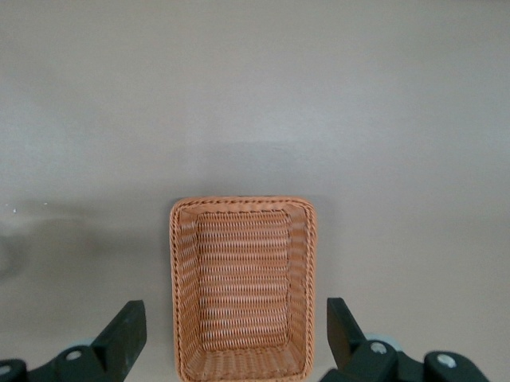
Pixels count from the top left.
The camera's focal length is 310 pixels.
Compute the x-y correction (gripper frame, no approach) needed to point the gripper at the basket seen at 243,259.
left 0.011 meters, then down 0.114 meters
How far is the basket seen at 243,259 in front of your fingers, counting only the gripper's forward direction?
0.406 meters
